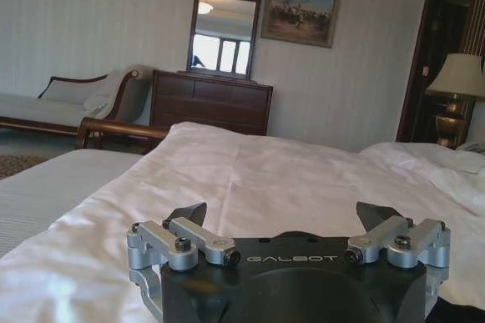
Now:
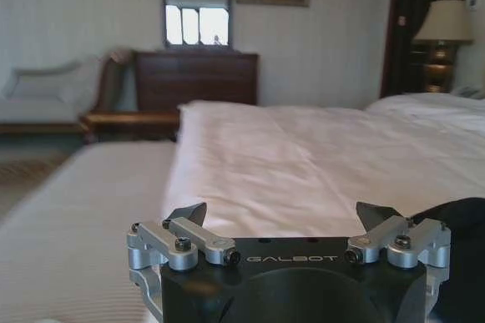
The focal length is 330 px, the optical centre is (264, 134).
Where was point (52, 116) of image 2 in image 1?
[70, 120]
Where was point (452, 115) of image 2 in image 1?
[428, 167]
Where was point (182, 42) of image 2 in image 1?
[204, 67]
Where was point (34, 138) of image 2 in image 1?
[55, 139]
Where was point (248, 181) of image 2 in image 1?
[152, 193]
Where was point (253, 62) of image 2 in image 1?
[267, 93]
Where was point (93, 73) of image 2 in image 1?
[114, 85]
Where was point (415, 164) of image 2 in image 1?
[342, 205]
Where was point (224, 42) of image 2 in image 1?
[244, 73]
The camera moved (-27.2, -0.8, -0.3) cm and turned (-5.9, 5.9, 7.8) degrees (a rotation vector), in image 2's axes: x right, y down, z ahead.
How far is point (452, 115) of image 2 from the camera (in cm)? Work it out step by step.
In image 1: (428, 167)
Lens distortion: small
Without the rotation = (428, 167) rotated by (5.9, -5.9, -7.8) degrees = (388, 113)
Parallax in x = 388 - 452 = -64 px
Pixels from centre = 388 - 264 = 124 px
Depth = (focal length × move right - pixels from centre × move ahead) / parallax = (330 × (-27.2) - 124 × (-0.3)) / (-64) = (-8976 - (-37.2)) / (-64) = -8938.8 / (-64) = 139.7 cm
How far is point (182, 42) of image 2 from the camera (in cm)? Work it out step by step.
In image 1: (204, 67)
Lens distortion: small
Without the rotation = (204, 67) rotated by (5.9, -5.9, -7.8) degrees = (155, 40)
Parallax in x = 155 - 182 = -27 px
Pixels from centre = 155 - 264 = -109 px
Depth = (focal length × move right - pixels from centre × move ahead) / parallax = (330 × (-27.2) - (-109) × (-0.3)) / (-27) = (-8976 - 32.7) / (-27) = -9008.7 / (-27) = 333.7 cm
